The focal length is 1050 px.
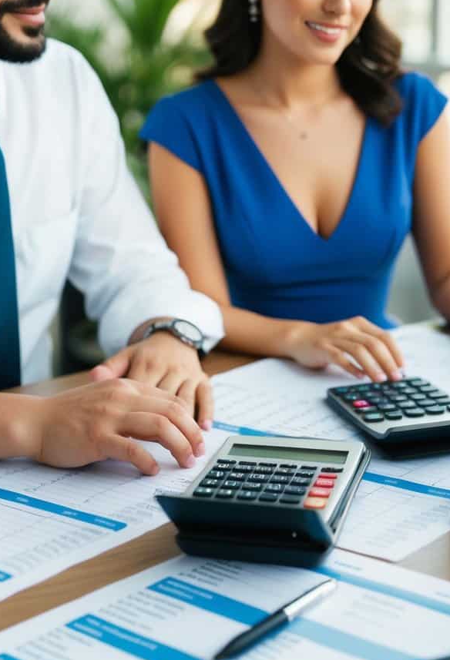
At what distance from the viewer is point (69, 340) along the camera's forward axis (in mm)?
2061

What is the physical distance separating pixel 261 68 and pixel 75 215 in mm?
591

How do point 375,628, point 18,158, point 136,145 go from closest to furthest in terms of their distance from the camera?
point 375,628
point 18,158
point 136,145

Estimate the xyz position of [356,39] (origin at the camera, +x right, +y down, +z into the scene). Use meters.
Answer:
(0.26, -0.57, 2.05)

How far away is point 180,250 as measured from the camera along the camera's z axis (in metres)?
1.88

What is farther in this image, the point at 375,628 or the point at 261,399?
the point at 261,399

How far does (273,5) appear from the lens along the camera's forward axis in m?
1.90

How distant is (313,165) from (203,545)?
1225mm

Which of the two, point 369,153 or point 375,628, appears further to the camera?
point 369,153

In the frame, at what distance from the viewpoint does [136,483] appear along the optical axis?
1.08 meters

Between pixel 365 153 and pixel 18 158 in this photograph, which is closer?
pixel 18 158

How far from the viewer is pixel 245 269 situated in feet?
6.50

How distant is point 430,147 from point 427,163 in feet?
0.11

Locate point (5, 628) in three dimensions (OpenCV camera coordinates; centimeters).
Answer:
(-17, 23, 81)

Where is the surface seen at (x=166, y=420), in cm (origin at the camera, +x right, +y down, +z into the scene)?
(-6, 10, 111)

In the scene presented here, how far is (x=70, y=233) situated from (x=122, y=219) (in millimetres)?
90

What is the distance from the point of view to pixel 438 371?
4.69 ft

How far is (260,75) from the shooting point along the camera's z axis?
2.07 metres

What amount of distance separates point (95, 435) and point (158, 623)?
32cm

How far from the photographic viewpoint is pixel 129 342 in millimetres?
1524

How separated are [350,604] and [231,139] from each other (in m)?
1.32

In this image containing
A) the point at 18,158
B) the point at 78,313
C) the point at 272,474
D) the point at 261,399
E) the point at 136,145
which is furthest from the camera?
the point at 136,145

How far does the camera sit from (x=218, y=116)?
6.66ft
